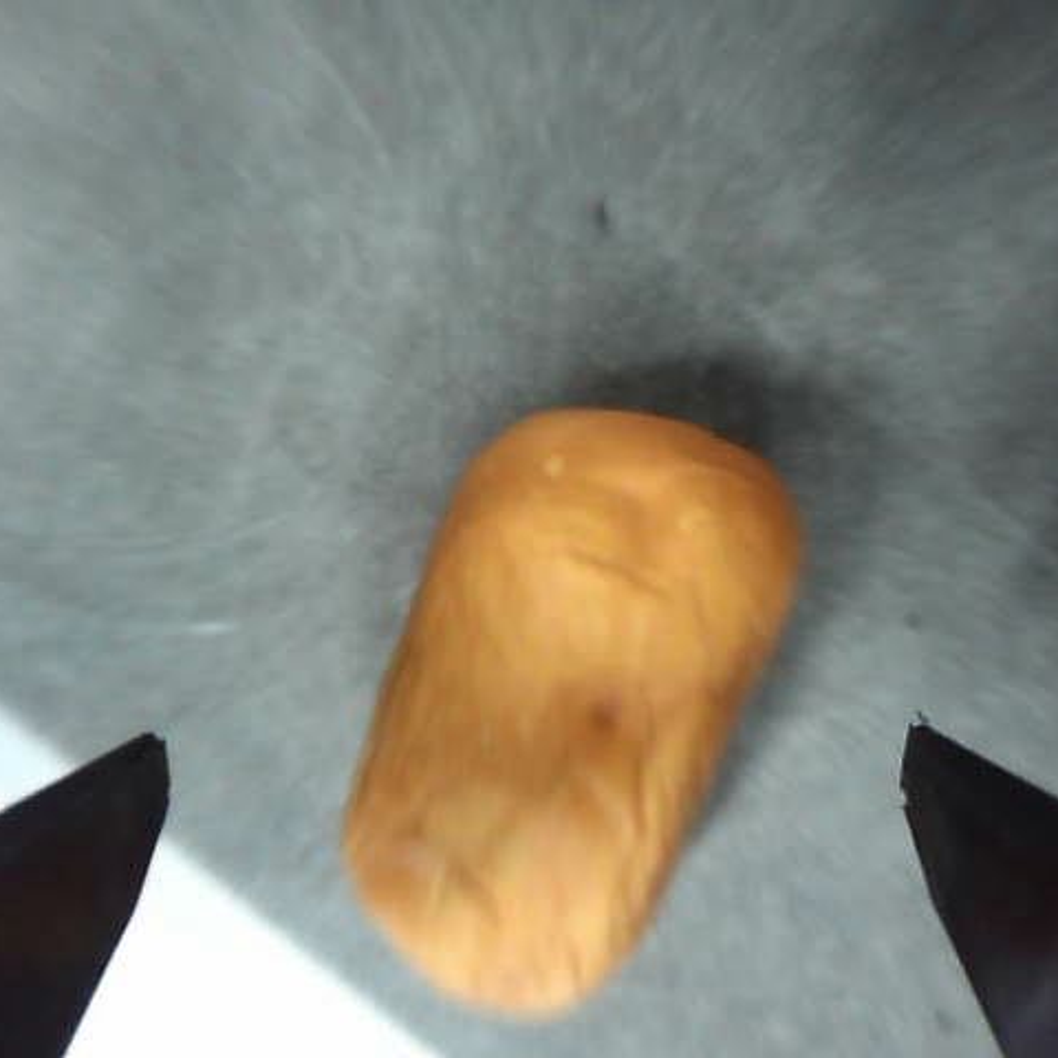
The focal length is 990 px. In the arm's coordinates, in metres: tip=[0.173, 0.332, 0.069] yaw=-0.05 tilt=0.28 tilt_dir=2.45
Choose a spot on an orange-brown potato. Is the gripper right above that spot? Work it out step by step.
Orange-brown potato: pixel (571, 695)
Going straight down, the gripper lands at: (541, 764)
Offset right in the image ~ 0.004 m
Offset up in the image ~ 0.012 m
Image right, in the arm's axes = (cos(yaw), sin(yaw)) = (cos(-0.05), sin(-0.05)) = (0.999, -0.050)
Image up, in the arm's axes = (-sin(yaw), cos(yaw)) = (0.050, 0.999)
Move = offset right * image right + offset up * image up = 0.004 * (0.999, -0.050) + 0.012 * (0.050, 0.999) = (0.005, 0.012) m
Target = tip + move = (0.173, 0.332) + (0.005, 0.012) = (0.178, 0.344) m
Length of the move = sqrt(0.005**2 + 0.012**2) = 0.013 m
Lined up (within 0.02 m)? 0.013 < 0.02, so yes
